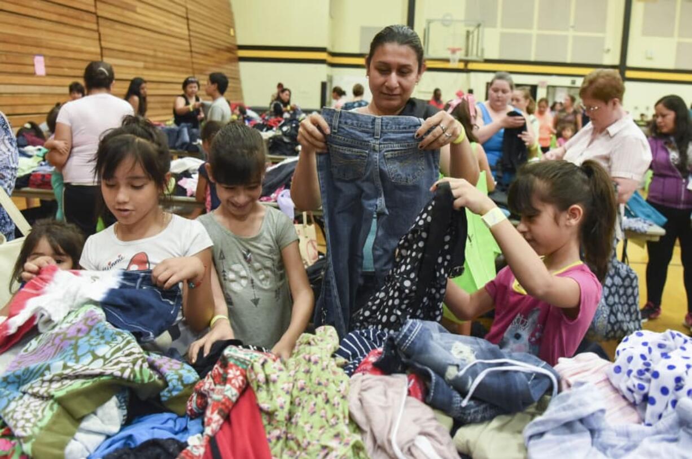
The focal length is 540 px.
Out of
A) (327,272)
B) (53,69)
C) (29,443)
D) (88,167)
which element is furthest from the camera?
(53,69)

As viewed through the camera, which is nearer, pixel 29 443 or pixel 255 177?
pixel 29 443

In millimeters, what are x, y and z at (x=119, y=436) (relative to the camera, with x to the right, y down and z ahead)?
(-462, 422, 1111)

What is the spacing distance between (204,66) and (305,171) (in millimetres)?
13157

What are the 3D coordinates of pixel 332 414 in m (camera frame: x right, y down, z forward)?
(-0.03, 0.37, 1.09)

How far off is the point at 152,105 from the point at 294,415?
1100 centimetres

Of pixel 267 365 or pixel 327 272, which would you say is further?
pixel 327 272

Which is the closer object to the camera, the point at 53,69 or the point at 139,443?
the point at 139,443

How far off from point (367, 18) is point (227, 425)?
1762 centimetres

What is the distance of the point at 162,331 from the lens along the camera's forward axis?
4.66 feet

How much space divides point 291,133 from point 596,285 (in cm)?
539

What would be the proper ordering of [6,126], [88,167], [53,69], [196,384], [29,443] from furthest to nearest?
[53,69], [88,167], [6,126], [196,384], [29,443]

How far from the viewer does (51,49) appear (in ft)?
24.6

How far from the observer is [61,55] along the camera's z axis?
7.78 m

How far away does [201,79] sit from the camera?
1388 centimetres

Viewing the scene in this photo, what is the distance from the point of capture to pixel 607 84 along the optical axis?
3.32 meters

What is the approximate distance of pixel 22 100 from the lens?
684cm

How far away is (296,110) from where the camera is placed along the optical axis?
7.58 metres

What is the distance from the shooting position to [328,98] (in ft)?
55.1

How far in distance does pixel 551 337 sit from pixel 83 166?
3382 mm

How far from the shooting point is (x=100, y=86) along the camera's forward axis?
3.95m

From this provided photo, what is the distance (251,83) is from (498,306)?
1666 centimetres

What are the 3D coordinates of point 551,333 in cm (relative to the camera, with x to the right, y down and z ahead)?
(60, 31, 159)
